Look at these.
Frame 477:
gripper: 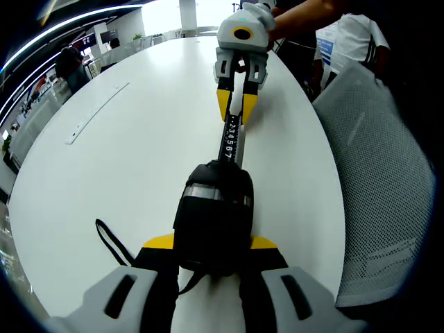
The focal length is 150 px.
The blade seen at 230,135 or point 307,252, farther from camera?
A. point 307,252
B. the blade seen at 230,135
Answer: B
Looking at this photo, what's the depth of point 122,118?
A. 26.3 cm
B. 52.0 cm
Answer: A
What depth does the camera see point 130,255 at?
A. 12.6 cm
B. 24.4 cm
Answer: A
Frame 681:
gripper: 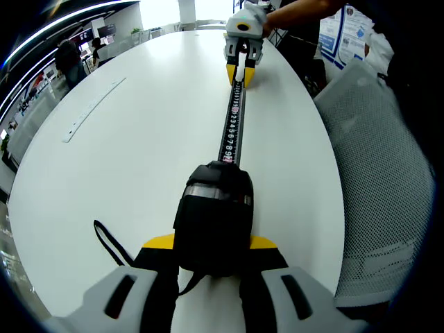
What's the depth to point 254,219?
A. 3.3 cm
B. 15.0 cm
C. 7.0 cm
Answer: B
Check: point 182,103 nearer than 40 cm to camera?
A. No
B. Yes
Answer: B
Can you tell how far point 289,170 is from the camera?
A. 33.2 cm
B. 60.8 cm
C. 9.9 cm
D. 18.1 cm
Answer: D
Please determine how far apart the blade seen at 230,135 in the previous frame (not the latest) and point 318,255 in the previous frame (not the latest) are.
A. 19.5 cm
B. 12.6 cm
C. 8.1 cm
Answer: A
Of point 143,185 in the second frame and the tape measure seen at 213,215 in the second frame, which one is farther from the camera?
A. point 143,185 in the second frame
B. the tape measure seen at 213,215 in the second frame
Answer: A
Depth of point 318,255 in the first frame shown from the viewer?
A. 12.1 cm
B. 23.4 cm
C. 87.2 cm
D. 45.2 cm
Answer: A
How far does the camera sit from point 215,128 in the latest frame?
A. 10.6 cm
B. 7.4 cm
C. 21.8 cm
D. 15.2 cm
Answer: C
